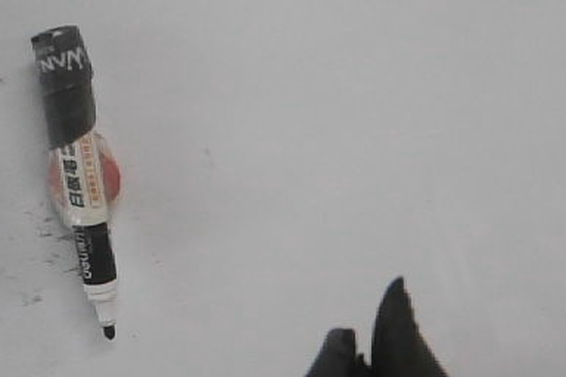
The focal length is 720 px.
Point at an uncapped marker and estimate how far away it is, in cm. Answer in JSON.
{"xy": [78, 175], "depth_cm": 30.4}
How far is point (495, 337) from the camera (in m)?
0.416
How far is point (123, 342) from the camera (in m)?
0.354
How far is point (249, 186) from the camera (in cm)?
35.2
